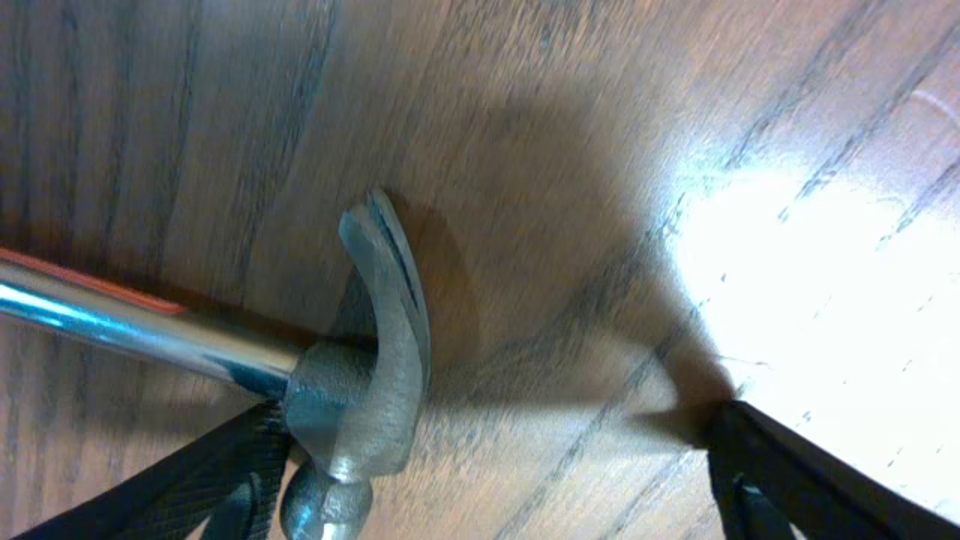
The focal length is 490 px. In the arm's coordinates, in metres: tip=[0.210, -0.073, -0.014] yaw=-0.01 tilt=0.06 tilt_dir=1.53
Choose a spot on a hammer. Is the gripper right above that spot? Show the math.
Hammer: pixel (348, 392)
Spot straight below the gripper: (474, 437)
Gap right in the picture ≈ -0.019 m
Gap up in the picture ≈ 0.021 m
Picture right, in the arm's axes = (cos(yaw), sin(yaw)) = (cos(-0.01), sin(-0.01)) = (1.000, -0.010)
Picture up, in the arm's axes = (-sin(yaw), cos(yaw)) = (0.010, 1.000)
Move = gap right × picture right + gap up × picture up = -0.019 × (1.000, -0.010) + 0.021 × (0.010, 1.000) = (-0.019, 0.021) m
Goal = tip + move = (0.210, -0.073) + (-0.019, 0.021) = (0.191, -0.052) m
Distance to move = √((-0.019)² + 0.021²) = 0.028 m
Lined up (within 0.02 m)? 0.028 ≥ 0.02, so no
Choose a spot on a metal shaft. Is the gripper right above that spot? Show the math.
Metal shaft: pixel (57, 299)
Spot straight below the gripper: (474, 437)
Gap right in the picture ≈ -0.067 m
Gap up in the picture ≈ 0.033 m
Picture right, in the arm's axes = (cos(yaw), sin(yaw)) = (cos(-0.01), sin(-0.01)) = (1.000, -0.010)
Picture up, in the arm's axes = (-sin(yaw), cos(yaw)) = (0.010, 1.000)
Move = gap right × picture right + gap up × picture up = -0.067 × (1.000, -0.010) + 0.033 × (0.010, 1.000) = (-0.067, 0.034) m
Goal = tip + move = (0.210, -0.073) + (-0.067, 0.034) = (0.143, -0.039) m
Distance to move = √((-0.067)² + 0.034²) = 0.075 m
Lined up (within 0.02 m)? 0.075 ≥ 0.02, so no
